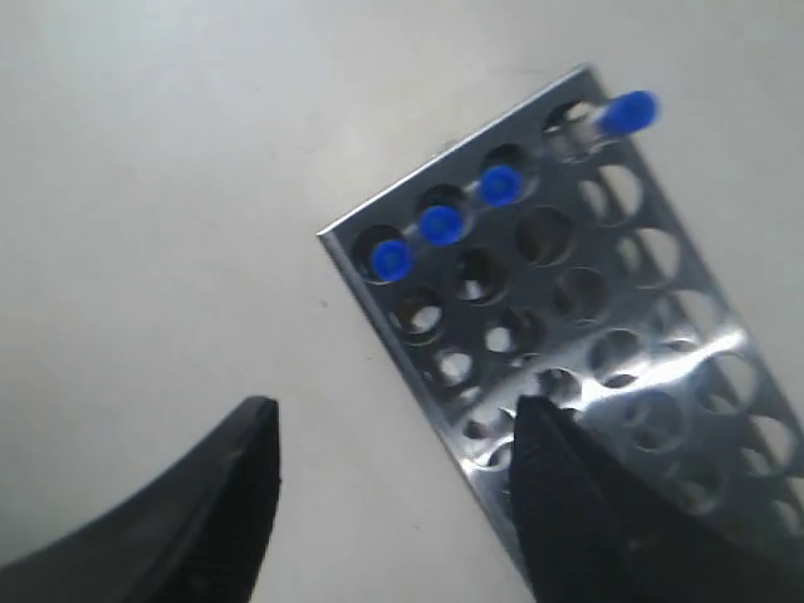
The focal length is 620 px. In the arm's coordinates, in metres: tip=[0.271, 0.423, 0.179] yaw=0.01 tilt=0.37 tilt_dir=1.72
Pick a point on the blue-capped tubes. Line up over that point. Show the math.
Blue-capped tubes: at (440, 225)
Going straight down, the gripper lands at: (408, 368)
Gap right in the image ~ 0.008 m
Gap up in the image ~ 0.048 m
Image right, in the arm's axes = (cos(yaw), sin(yaw)) = (cos(0.01), sin(0.01)) = (1.000, 0.010)
Image up, in the arm's axes = (-sin(yaw), cos(yaw)) = (-0.010, 1.000)
Move = gap right * image right + gap up * image up = 0.008 * (1.000, 0.010) + 0.048 * (-0.010, 1.000) = (0.008, 0.048) m
Goal = tip + move = (0.271, 0.423) + (0.008, 0.048) = (0.279, 0.471) m
Distance to move = sqrt(0.008**2 + 0.048**2) = 0.049 m
Lined up before moving (within 0.02 m)? 0.049 >= 0.02, so no
